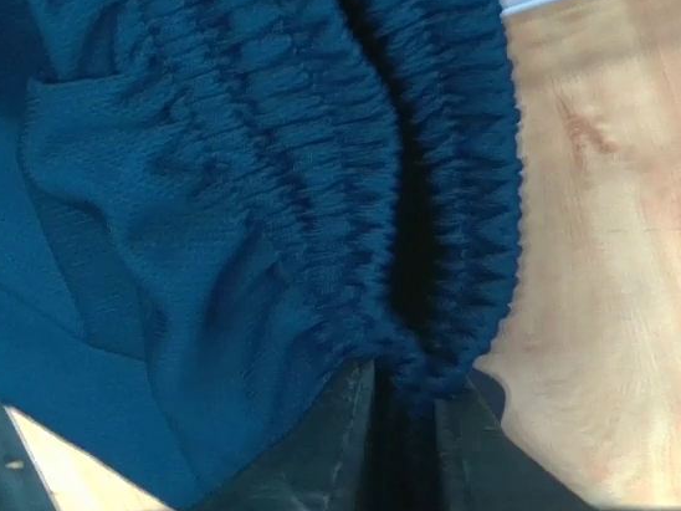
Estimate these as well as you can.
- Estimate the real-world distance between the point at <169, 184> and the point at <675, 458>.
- 19.1 cm
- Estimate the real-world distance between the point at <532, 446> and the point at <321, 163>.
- 15.8 cm
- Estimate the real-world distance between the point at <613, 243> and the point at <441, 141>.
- 13.9 cm
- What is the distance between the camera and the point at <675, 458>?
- 25.7 cm
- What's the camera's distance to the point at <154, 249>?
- 17.4 cm
